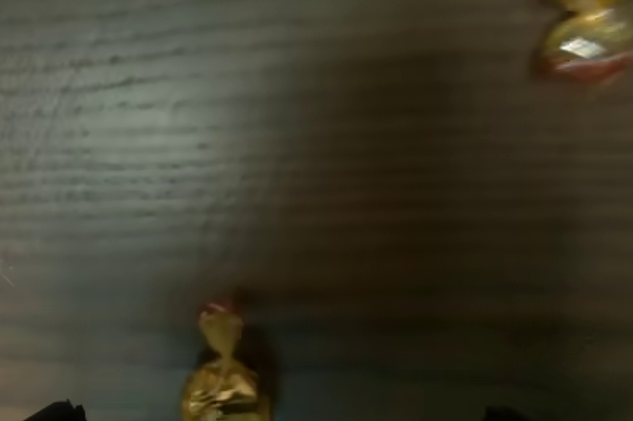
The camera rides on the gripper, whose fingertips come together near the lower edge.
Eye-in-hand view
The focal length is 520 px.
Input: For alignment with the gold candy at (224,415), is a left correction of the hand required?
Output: yes
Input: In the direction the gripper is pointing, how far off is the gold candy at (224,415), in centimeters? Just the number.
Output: 1.0
